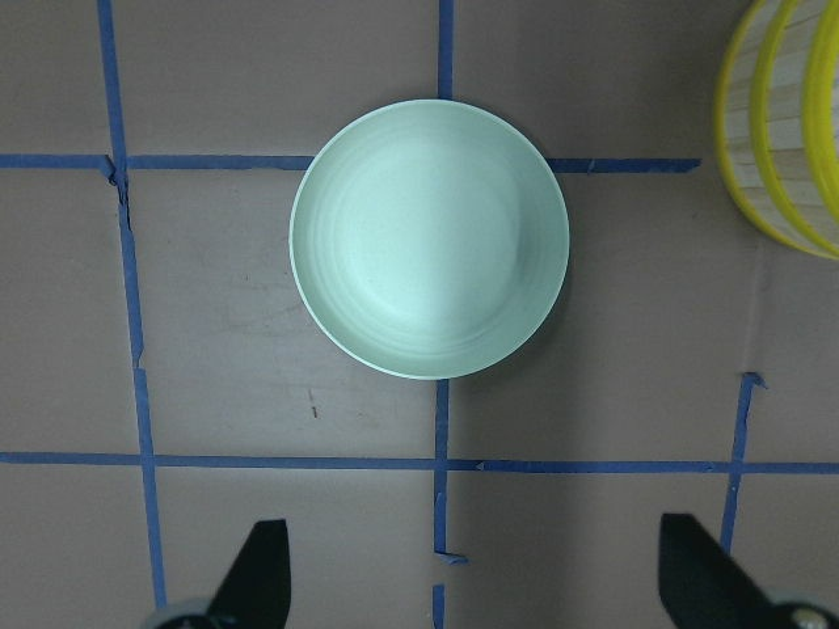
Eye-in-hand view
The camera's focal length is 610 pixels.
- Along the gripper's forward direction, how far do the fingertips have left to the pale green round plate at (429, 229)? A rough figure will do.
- 12 in
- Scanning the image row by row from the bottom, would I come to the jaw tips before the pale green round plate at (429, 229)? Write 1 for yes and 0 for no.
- 1
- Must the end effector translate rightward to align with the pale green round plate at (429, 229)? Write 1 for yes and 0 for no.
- 0
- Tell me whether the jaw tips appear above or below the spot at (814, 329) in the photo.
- below
